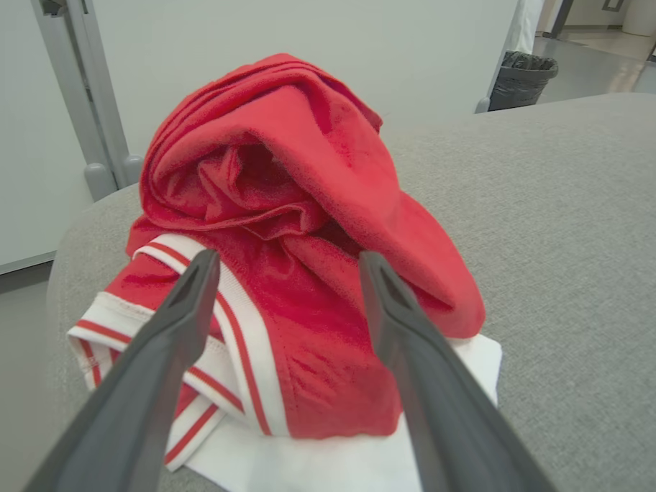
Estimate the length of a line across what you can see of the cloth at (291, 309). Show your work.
Physical span ≈ 16.7 cm
Edge pixels: (145, 161), (398, 418)
Span in the image = √((398 − 145)² + (418 − 161)²) = 361 px
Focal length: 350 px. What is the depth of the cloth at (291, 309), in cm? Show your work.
Depth = focal length × physical span ÷ span in the image = 350 × 16.7 ÷ 361 = 16.2 cm
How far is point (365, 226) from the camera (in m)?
0.138
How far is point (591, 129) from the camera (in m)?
0.419
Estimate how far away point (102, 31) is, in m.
0.528
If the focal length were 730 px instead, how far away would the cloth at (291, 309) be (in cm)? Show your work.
Depth = focal length × physical span ÷ span in the image = 730 × 16.7 ÷ 361 = 33.8 cm
